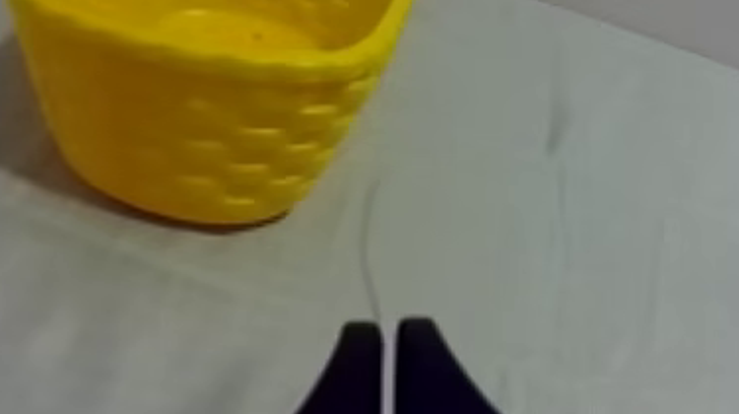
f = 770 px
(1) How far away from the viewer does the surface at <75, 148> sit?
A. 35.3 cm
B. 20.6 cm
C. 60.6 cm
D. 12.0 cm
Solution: A
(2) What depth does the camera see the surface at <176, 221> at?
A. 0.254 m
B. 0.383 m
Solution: B
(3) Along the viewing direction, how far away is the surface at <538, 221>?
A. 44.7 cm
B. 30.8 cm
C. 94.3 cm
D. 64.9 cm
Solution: A
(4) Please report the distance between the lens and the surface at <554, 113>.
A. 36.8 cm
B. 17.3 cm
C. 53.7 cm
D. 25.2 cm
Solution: C
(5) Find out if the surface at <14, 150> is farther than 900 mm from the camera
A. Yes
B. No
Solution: B
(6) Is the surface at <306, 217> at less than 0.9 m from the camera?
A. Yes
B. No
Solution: A
